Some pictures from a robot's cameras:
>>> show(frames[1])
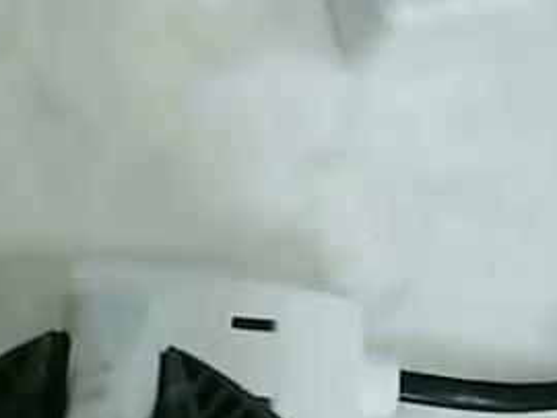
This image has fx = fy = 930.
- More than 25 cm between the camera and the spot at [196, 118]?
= no
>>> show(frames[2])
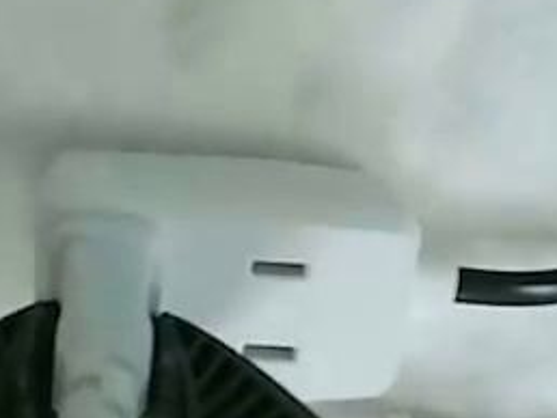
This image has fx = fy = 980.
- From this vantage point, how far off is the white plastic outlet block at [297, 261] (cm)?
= 14.5
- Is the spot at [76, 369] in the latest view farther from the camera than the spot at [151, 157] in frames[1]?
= no
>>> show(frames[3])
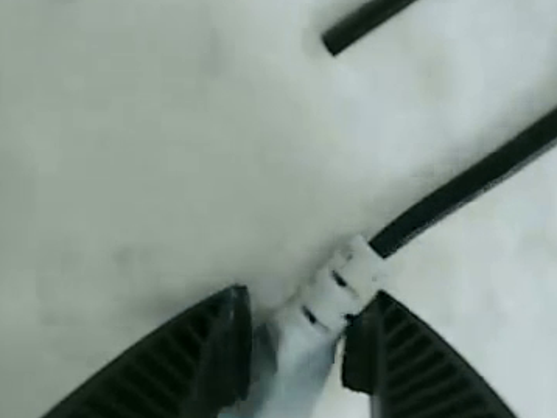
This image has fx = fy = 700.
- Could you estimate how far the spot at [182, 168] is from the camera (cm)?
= 12.7
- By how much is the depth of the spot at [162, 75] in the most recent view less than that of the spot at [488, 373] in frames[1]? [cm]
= 2.8
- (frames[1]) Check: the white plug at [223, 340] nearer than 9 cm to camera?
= no
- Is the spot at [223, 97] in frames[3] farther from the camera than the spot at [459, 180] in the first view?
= no
